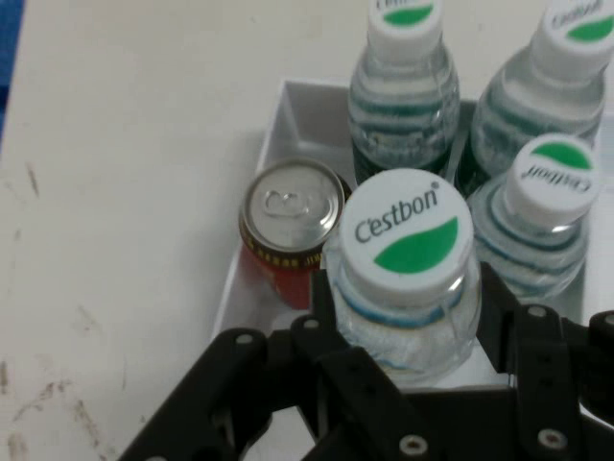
Q: Could you tell me how far apart the spot at pixel (14, 150) and the bottle cap located at (410, 231) really are? A rough figure will do.
A: 17 inches
Q: How far does the camera sit from the spot at pixel (133, 330)? A rough figure will do.
A: 16 inches
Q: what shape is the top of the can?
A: The top of the can is round.
Q: how far between the spot at pixel (450, 206) and the spot at pixel (133, 330)
A rough figure will do.
A: 12 inches
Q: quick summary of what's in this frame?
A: A black gripper is at a Cestbon water bottle, with more bottles and a drink can in a white container on a light, scuffed surface.
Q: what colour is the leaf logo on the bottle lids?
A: The leaf logo is green.
Q: Let me know the depth of the bottle cap located at (410, 231). A rough figure will do.
A: 6 inches
